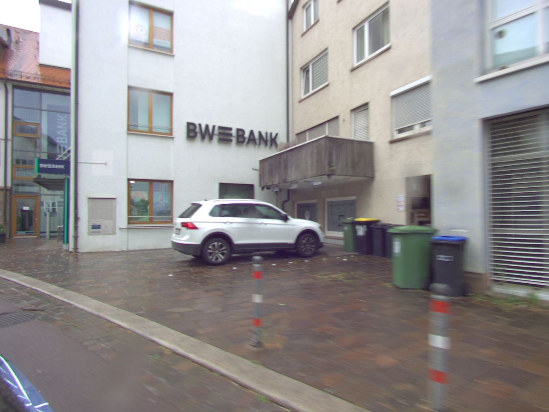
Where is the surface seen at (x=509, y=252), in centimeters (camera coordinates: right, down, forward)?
(371, 71, 530)

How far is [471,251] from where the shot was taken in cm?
550

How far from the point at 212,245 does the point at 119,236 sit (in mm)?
5346

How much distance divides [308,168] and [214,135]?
508cm

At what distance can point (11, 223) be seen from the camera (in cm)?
1833

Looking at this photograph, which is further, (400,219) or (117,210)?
(117,210)

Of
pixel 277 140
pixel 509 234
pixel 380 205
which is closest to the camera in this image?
pixel 509 234

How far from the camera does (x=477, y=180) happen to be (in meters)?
5.50

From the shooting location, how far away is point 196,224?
8416 millimetres

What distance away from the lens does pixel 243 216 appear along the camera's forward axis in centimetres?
887

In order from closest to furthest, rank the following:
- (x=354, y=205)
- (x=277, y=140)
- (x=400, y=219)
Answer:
1. (x=400, y=219)
2. (x=354, y=205)
3. (x=277, y=140)

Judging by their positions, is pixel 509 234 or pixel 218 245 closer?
pixel 509 234

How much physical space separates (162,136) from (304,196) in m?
6.05

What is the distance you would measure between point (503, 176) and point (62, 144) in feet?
73.8

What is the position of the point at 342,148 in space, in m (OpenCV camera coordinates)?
(2.03, -1.67, 10.07)

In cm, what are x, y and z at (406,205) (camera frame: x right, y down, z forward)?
(373, -3, 953)

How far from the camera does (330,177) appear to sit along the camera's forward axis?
10.7 m

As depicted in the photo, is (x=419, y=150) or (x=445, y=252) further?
(x=419, y=150)

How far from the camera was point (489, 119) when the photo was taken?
557cm

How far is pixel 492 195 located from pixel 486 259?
102 centimetres

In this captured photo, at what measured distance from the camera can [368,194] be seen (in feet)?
35.7

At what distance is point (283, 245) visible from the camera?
9.36 metres

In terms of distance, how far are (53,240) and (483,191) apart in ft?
59.7
